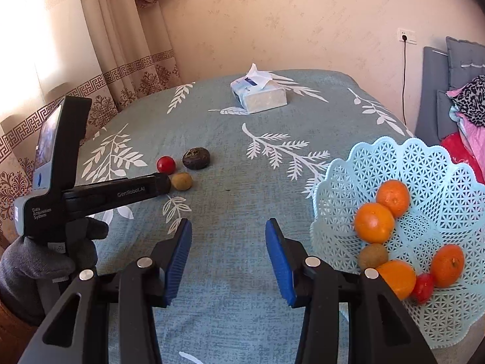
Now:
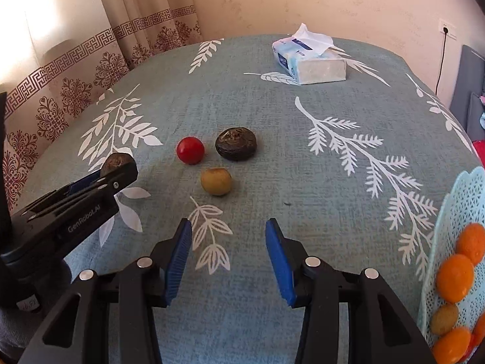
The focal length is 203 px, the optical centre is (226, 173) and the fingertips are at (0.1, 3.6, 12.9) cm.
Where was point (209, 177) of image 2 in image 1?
[175, 177]
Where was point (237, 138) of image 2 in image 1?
[195, 154]
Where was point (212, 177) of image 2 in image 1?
[177, 177]
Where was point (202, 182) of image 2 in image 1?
[172, 182]
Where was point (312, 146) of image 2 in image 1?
[249, 154]
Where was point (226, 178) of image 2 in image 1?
[187, 178]
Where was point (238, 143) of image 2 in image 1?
[196, 157]
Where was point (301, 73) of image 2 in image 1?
[248, 105]
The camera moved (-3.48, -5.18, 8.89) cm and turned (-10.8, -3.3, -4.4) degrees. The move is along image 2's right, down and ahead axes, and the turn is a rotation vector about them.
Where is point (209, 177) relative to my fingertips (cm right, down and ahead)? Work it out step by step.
Match in image 1: (175, 177)
Lens distortion: small
With the camera's turn undone = (175, 177) rotated by (10.8, 3.3, 4.4) degrees = (188, 135)
Shift in y = 135 − 177 = -42 px
Pixels from centre = 135 − 173 = -38 px
Depth = (focal length × move down − pixels from centre × move ahead) / shift = (203 × (-5.18) − (-38) × 8.89) / (-42) = (-1051.54 − (-337.82)) / (-42) = -713.72 / (-42) = 17.0 cm
Right of the camera = (x − centre x) × depth / focal length = (209 − 226) × 17.0 / 203 = -1.4 cm
Down from the camera = (y − centre y) × depth / focal length = (177 − 173) × 17.0 / 203 = 0.3 cm
Offset = (right, down, depth) − fingertips = (-1.4, 0.3, 17.0) − (0.1, 3.6, 12.9) = (-1.5, -3.3, 4.1) cm
Between the fingers? no
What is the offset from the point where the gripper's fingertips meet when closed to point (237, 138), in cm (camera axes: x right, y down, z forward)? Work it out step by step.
Match in image 1: (195, 154)
Lens distortion: small
With the camera's turn undone = (195, 154) rotated by (10.8, 3.3, 4.4) degrees = (209, 113)
Shift in x = 209 − 237 = -28 px
Pixels from centre = 209 − 226 = -17 px
Depth = (focal length × move right − pixels from centre × move ahead) / shift = (203 × (-3.48) − (-17) × 8.89) / (-28) = (-706.44 − (-151.13)) / (-28) = -555.31 / (-28) = 19.8 cm
Right of the camera = (x − centre x) × depth / focal length = (237 − 226) × 19.8 / 203 = 1.1 cm
Down from the camera = (y − centre y) × depth / focal length = (138 − 173) × 19.8 / 203 = -3.4 cm
Offset = (right, down, depth) − fingertips = (1.1, -3.4, 19.8) − (0.1, 3.6, 12.9) = (1.0, -7.0, 6.9) cm
Between the fingers? no
